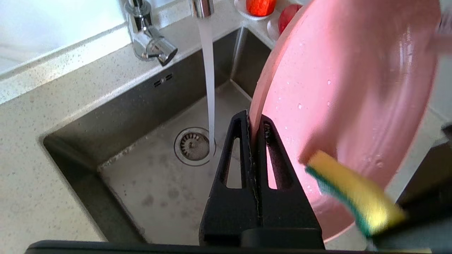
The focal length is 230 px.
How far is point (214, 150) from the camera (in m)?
0.648
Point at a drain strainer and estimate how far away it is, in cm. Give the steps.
Position in the image: (192, 139)
Edge pixels: (191, 127), (191, 165)
Apparent span = 165 - 127 = 38 px
Physical span ~ 11.3 cm
Distance from the camera = focal length * physical span / apparent span = 230 * 11.3 / 38 = 68.4 cm
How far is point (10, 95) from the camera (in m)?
0.411
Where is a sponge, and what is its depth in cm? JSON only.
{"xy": [379, 214], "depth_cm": 16.5}
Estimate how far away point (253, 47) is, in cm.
61.9
